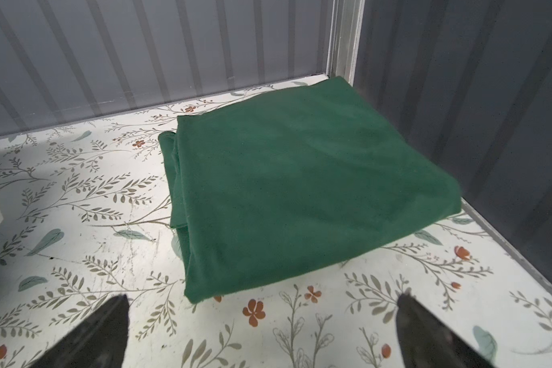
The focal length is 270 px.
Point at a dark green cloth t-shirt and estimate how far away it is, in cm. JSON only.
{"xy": [299, 181], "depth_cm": 23.9}
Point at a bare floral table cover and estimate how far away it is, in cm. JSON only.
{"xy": [299, 339], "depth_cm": 18.5}
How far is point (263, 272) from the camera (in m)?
0.188
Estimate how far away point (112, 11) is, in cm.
37.2
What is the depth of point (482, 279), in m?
0.206
